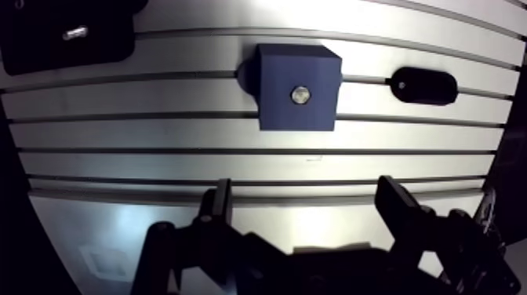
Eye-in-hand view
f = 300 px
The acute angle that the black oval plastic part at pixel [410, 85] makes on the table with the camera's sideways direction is 2 deg.
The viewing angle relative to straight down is 29 deg.
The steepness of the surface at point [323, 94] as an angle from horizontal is 1 deg.
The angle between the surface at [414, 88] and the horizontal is 17 deg.
